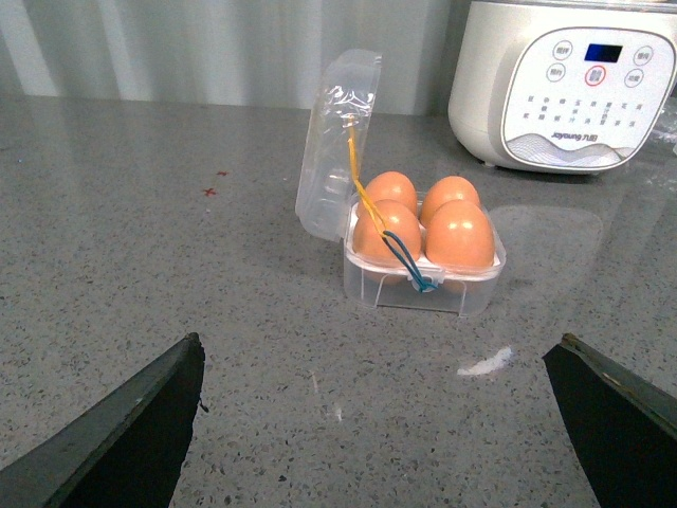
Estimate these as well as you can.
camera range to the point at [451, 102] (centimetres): 52.9
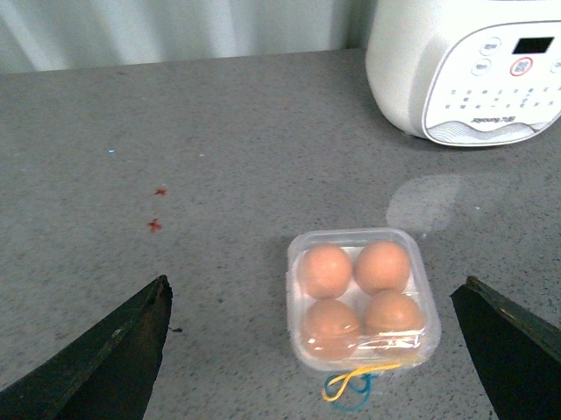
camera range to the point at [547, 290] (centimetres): 30.0
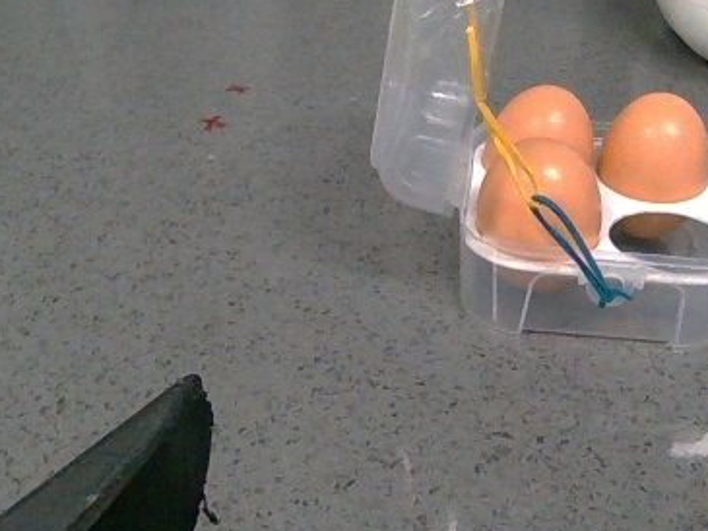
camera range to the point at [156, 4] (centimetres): 59.3
